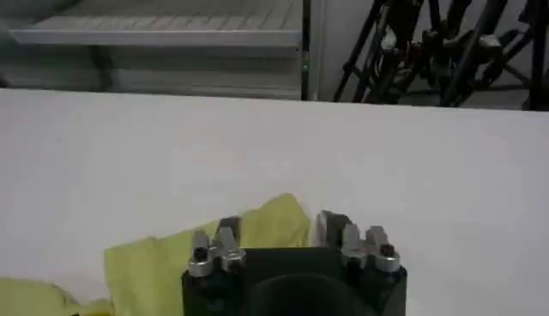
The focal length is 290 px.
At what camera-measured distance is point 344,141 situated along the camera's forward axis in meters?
0.294

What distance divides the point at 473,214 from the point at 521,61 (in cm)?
122.9

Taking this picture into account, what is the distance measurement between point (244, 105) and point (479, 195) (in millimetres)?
260

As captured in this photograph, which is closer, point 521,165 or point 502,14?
point 521,165

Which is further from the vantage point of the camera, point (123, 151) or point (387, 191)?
point (123, 151)

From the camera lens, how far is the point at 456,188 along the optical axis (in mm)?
243

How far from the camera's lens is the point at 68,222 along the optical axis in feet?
0.749

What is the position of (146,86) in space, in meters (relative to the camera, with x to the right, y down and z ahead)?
(-0.618, -0.362, 1.326)

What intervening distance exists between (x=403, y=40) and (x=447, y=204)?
63.2cm

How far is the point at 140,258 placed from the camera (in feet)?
0.660

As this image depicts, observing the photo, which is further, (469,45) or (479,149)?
(469,45)

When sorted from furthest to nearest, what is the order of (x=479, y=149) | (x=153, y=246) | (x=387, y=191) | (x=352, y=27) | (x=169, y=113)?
(x=352, y=27), (x=169, y=113), (x=479, y=149), (x=387, y=191), (x=153, y=246)

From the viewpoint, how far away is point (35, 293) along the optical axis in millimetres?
186

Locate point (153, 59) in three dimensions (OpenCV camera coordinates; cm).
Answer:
(-55.0, -45.6, 124.4)

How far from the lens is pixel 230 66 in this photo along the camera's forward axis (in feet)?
3.938

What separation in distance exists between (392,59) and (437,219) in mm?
664

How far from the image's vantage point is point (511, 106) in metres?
1.228

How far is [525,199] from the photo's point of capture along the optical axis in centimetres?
23.3

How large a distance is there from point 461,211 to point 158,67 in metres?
1.329

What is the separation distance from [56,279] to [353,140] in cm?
27.4

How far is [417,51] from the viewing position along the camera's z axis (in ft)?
2.629

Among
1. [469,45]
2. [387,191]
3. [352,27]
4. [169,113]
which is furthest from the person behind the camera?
[352,27]

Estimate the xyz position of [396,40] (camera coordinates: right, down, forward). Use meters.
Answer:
(0.313, -0.323, 0.743)
